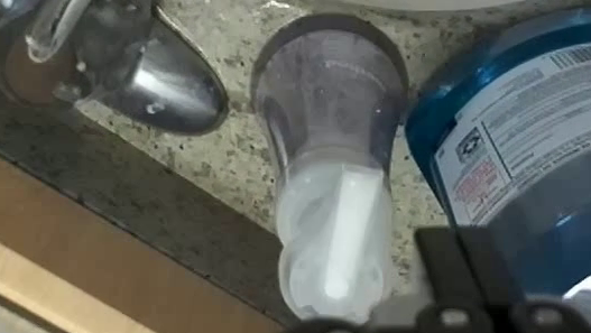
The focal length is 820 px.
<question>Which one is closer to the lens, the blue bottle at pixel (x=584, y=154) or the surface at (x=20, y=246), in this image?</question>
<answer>the blue bottle at pixel (x=584, y=154)</answer>
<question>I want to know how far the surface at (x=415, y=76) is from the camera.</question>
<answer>~42.3 centimeters</answer>
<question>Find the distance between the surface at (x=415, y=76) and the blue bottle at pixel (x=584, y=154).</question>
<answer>~16.5 centimeters</answer>
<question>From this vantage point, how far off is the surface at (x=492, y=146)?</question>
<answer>~32.2 centimeters</answer>
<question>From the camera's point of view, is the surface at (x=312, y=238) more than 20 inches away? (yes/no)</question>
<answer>no</answer>
